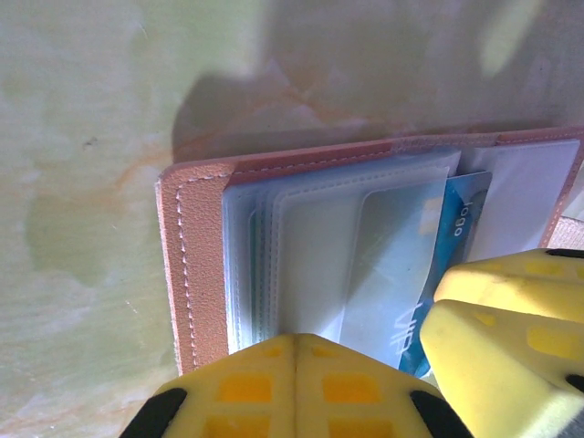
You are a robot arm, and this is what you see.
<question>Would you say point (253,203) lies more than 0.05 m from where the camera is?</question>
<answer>Yep.</answer>
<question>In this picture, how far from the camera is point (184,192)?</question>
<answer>0.071 m.</answer>
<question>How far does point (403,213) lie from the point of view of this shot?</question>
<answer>0.097 m.</answer>
